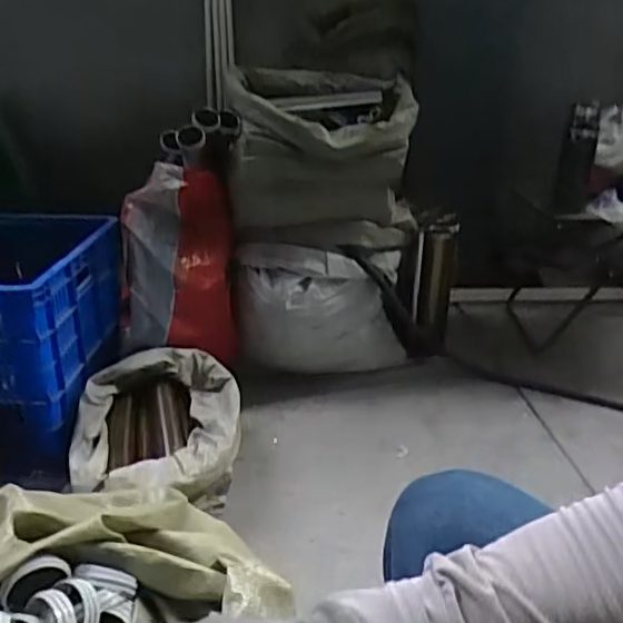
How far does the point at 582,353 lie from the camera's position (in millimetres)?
1760

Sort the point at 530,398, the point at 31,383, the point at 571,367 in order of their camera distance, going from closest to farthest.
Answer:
the point at 31,383
the point at 530,398
the point at 571,367

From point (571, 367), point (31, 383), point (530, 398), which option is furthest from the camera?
point (571, 367)

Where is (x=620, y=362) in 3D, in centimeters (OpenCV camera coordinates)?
(83.2, 13.6, 176.0)

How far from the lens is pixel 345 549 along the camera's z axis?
4.756 feet

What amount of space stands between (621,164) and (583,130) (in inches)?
7.67

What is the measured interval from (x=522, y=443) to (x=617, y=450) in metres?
0.199

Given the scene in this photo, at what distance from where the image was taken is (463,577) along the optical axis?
0.371m

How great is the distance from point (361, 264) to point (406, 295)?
0.826 feet

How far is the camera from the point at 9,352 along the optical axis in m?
1.210

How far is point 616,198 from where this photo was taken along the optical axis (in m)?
1.574

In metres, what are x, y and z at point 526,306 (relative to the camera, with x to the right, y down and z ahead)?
(0.673, -0.016, 2.042)

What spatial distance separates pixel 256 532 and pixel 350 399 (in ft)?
1.161

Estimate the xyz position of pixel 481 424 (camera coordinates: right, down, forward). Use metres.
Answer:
(0.388, 0.258, 1.493)

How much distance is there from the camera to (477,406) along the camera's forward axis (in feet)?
4.951

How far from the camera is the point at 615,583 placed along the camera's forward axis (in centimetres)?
34.5

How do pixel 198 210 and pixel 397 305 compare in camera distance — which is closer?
pixel 198 210

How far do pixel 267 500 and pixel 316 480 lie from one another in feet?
0.382

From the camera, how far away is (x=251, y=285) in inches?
58.19

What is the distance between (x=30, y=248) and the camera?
1.529m

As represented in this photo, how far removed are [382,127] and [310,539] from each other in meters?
0.903

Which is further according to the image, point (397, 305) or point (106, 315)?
point (397, 305)

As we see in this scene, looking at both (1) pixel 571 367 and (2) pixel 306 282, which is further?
(1) pixel 571 367
